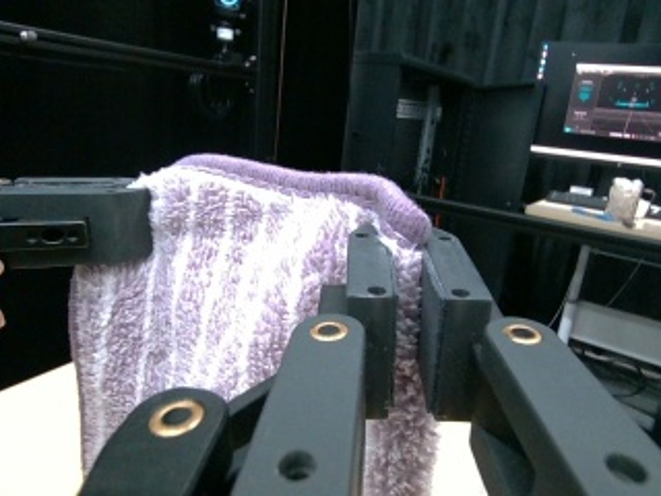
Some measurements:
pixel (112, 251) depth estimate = 5.8 in
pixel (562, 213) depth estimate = 45.6 in
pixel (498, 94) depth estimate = 69.1 in
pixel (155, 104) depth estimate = 51.3 in
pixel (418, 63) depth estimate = 61.2 in
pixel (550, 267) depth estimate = 74.3 in
